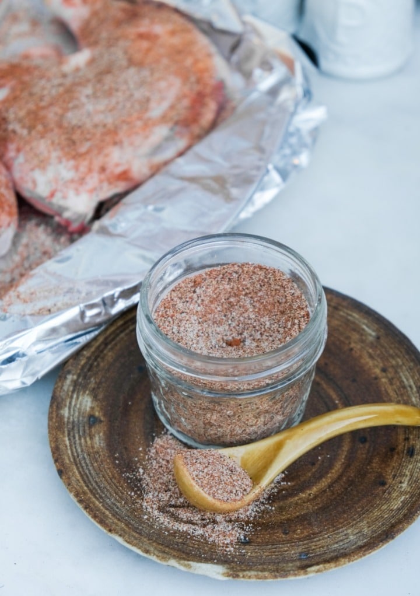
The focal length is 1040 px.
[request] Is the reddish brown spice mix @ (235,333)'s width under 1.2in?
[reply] Nope.
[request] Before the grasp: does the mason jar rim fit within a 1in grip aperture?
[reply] Nope.
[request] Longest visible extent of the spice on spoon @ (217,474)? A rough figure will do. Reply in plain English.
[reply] About 1in.
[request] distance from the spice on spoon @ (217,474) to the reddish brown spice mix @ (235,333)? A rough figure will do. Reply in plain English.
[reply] Approximately 2in.
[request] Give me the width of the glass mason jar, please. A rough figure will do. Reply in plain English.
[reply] The glass mason jar: about 3in.
